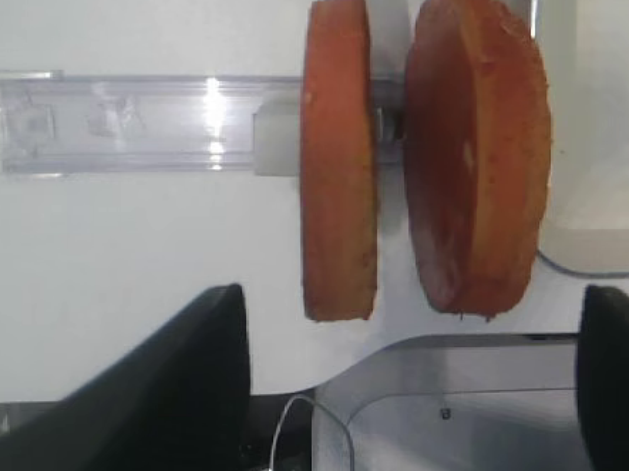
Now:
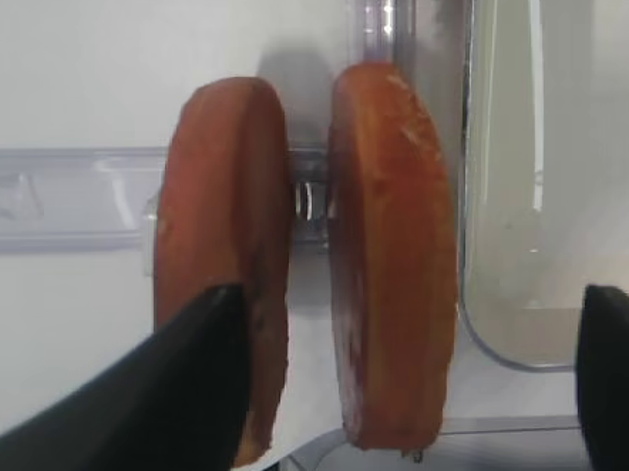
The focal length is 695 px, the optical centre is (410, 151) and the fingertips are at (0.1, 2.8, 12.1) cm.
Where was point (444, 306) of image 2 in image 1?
[541, 168]
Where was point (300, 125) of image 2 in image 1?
[377, 58]
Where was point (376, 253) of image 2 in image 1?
[485, 121]
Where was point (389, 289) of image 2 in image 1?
[496, 151]
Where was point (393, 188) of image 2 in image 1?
[498, 68]
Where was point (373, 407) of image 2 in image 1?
[477, 259]
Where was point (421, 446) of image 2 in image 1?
[506, 307]
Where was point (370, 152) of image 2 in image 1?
[475, 43]
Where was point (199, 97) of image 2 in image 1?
[322, 4]
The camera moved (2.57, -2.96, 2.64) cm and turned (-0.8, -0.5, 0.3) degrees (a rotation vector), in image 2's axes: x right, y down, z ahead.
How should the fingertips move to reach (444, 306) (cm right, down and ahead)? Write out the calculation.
Same point in image 1: (541, 168)
Lens distortion: small
Corrected for the turn = (541, 168) rotated by (0.8, 0.5, -0.3) degrees = (547, 158)
Disparity in y = 158 - 306 = -148 px
Pixels from centre = 158 - 151 = 7 px
Depth = (focal length · move down - pixels from centre · move ahead) / disparity = (695 · (-2.96) - 7 · 2.64) / (-148) = (-2057.2 - 18.48) / (-148) = -2075.68 / (-148) = 14.0 cm
Right of the camera = (x - centre x) · depth / focal length = (444 - 410) · 14.0 / 695 = 0.7 cm
Down from the camera = (y - centre y) · depth / focal length = (306 - 151) · 14.0 / 695 = 3.1 cm
Offset = (right, down, depth) - fingertips = (0.7, 3.1, 14.0) - (0.1, 2.8, 12.1) = (0.6, 0.3, 1.9) cm
Between the fingers? no
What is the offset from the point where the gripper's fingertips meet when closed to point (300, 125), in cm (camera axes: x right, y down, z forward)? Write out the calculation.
Same point in image 1: (377, 58)
Lens distortion: small
Corrected for the turn = (377, 58) rotated by (0.8, 0.5, -0.3) degrees = (383, 48)
Disparity in x = 383 - 300 = 83 px
Pixels from centre = 383 - 410 = -27 px
Depth = (focal length · move right - pixels from centre · move ahead) / disparity = (695 · 2.57 - (-27) · 2.64) / 83 = (1786.15 - (-71.28)) / 83 = 1857.43 / 83 = 22.4 cm
Right of the camera = (x - centre x) · depth / focal length = (300 - 410) · 22.4 / 695 = -3.5 cm
Down from the camera = (y - centre y) · depth / focal length = (125 - 151) · 22.4 / 695 = -0.8 cm
Offset = (right, down, depth) - fingertips = (-3.5, -0.8, 22.4) - (0.1, 2.8, 12.1) = (-3.6, -3.6, 10.3) cm
Between the fingers? no
